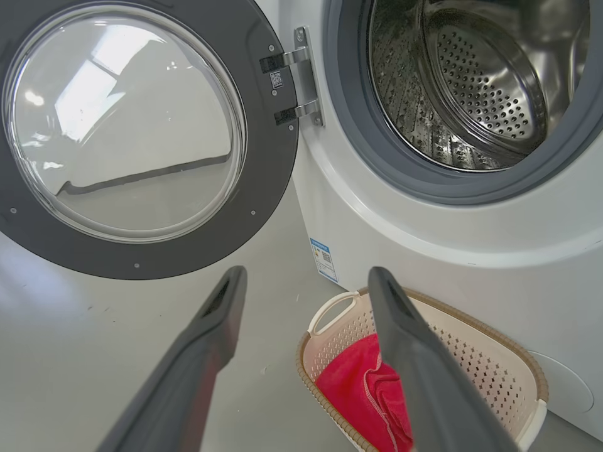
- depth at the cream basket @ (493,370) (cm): 43.3
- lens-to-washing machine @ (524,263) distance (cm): 35.2
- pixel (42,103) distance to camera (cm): 36.2
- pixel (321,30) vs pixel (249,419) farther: pixel (249,419)
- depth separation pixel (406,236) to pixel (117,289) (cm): 52.3
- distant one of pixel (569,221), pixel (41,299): pixel (41,299)
